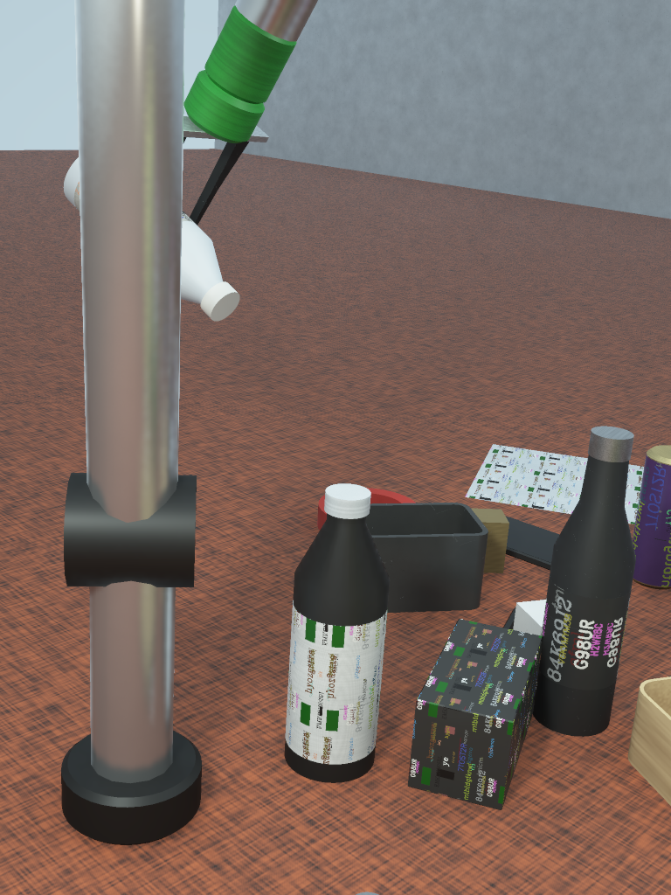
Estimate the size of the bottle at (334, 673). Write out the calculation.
Actual span ≈ 20.8 cm
Endpoints: (326, 782), (349, 483)
Span in pixels = √((349 - 326)² + (782 - 483)²) = 300 px
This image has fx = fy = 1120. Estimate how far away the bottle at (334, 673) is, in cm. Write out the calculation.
Depth = focal length · actual span / span in pixels = 1120 · 20.8 / 300 = 77.7 cm
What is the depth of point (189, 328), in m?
2.016
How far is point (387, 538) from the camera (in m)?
0.991
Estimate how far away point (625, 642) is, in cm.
99.0
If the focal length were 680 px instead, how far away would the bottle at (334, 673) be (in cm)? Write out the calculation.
Depth = focal length · actual span / span in pixels = 680 · 20.8 / 300 = 47.1 cm
